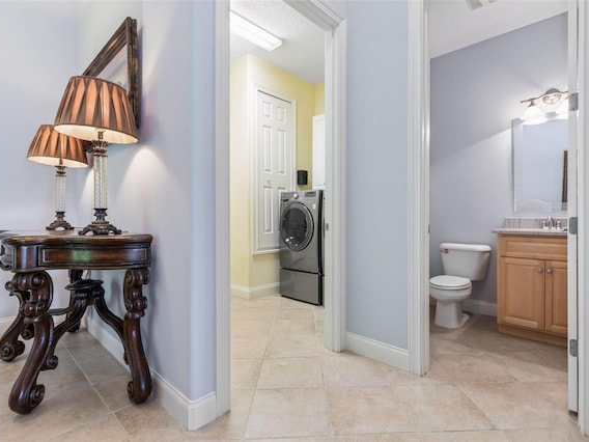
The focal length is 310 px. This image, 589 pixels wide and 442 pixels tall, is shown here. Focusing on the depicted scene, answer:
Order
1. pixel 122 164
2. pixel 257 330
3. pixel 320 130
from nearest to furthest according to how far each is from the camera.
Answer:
pixel 122 164 → pixel 257 330 → pixel 320 130

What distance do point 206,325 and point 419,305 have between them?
1.13m

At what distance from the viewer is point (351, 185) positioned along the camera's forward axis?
2.09 meters

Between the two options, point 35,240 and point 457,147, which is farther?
point 457,147

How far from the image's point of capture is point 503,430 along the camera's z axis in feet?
4.12

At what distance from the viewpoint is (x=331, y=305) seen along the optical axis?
6.86 ft

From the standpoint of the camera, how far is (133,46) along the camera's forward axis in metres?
1.64

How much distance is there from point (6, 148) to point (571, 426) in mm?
3867

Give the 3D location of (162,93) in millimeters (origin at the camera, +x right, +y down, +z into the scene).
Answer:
(-610, -589, 1472)

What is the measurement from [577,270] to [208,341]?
1625 millimetres

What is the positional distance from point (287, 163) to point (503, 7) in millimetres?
2481

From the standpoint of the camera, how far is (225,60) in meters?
1.36

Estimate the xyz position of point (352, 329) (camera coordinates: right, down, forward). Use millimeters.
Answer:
(389, 727, 2073)

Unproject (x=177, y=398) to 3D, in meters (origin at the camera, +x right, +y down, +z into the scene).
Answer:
(-0.50, 0.77, 1.38)

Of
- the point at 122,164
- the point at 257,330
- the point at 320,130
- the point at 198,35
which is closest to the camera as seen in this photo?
the point at 198,35

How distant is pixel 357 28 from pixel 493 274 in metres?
2.37

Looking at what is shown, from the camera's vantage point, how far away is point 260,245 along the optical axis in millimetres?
3568

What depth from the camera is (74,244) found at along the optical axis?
1418 mm

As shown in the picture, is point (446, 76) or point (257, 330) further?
point (446, 76)

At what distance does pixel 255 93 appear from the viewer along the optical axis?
3504mm

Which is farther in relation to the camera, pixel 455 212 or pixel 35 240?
pixel 455 212

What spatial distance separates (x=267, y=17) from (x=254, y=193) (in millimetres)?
1672

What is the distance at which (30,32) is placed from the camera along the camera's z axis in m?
2.59
